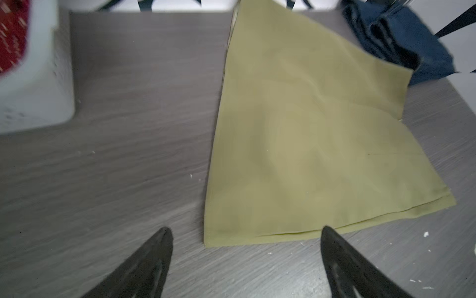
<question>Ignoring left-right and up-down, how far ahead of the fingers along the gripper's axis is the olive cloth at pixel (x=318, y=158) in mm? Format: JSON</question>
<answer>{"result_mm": 174}</answer>
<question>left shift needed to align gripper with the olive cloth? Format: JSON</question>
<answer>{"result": false}</answer>
